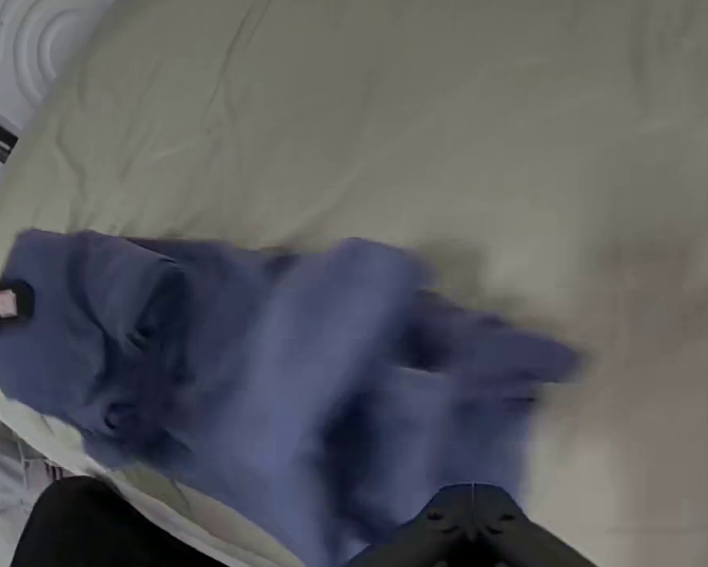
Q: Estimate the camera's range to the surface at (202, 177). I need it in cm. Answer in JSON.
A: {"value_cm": 38.9}
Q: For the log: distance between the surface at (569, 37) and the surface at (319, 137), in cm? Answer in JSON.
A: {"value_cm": 19.9}
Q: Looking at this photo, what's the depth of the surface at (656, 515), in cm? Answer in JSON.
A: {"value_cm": 14.8}
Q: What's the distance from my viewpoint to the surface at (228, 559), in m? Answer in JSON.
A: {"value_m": 0.292}
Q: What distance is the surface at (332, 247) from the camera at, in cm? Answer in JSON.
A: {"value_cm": 28.7}
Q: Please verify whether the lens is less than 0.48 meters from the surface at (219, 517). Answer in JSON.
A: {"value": true}
